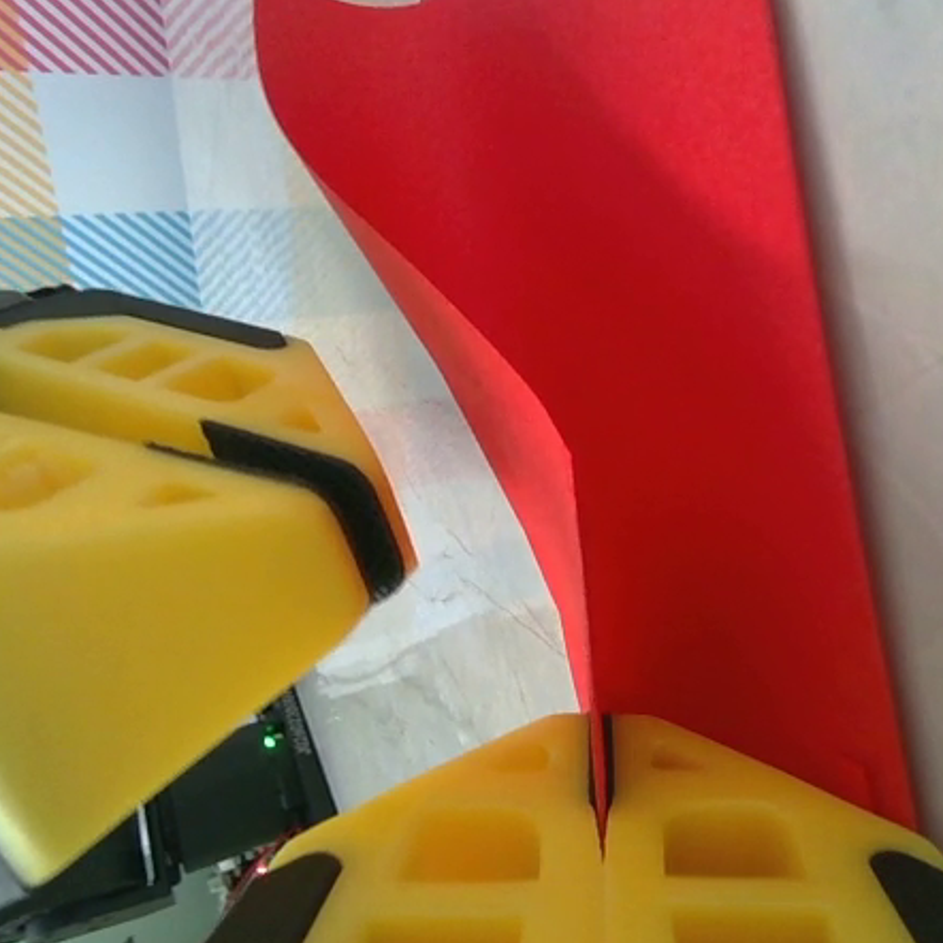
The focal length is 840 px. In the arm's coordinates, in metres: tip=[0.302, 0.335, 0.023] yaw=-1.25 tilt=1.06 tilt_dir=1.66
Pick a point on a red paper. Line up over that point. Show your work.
Red paper: pixel (560, 133)
Spot straight below the gripper: (689, 729)
Gap right in the image ≈ -0.016 m
Gap up in the image ≈ 0.066 m
Image right, in the arm's axes = (cos(yaw), sin(yaw)) = (cos(-1.25), sin(-1.25)) = (0.315, -0.949)
Image up, in the arm's axes = (-sin(yaw), cos(yaw)) = (0.949, 0.315)
Move = gap right × image right + gap up × image up = -0.016 × (0.315, -0.949) + 0.066 × (0.949, 0.315) = (0.058, 0.036) m
Goal = tip + move = (0.302, 0.335) + (0.058, 0.036) = (0.360, 0.371) m
Distance to move = √(0.058² + 0.036²) = 0.068 m
Lined up already (within 0.02 m)? 0.068 ≥ 0.02, so no
